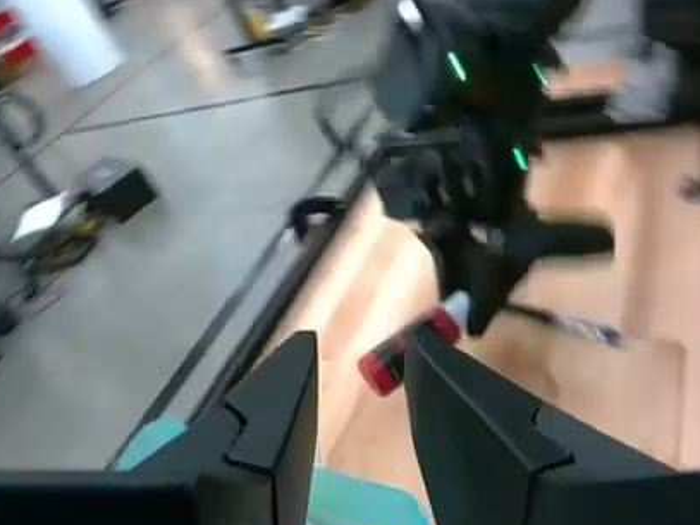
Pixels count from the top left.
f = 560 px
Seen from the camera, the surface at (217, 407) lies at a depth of 7 cm.
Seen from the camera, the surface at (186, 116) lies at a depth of 408 cm.
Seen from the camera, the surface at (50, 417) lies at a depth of 205 cm.
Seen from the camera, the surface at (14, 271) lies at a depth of 301 cm.
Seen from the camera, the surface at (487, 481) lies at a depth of 7 cm.
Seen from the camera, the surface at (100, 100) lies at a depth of 519 cm.
